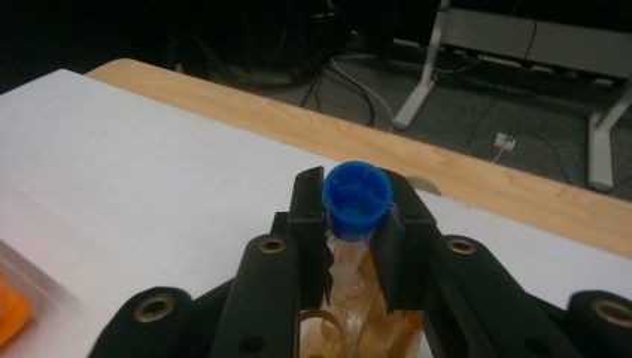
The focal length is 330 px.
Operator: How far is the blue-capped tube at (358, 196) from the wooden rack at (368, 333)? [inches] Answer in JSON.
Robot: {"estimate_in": 5.9}
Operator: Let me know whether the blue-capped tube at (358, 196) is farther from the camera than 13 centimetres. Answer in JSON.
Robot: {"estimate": false}
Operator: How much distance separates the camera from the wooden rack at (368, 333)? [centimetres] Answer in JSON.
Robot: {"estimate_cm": 20.6}
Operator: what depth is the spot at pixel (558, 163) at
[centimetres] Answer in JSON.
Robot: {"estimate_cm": 127.0}
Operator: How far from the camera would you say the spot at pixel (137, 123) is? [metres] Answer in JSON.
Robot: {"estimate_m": 0.396}
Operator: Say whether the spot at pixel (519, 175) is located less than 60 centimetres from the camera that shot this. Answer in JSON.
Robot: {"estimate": true}
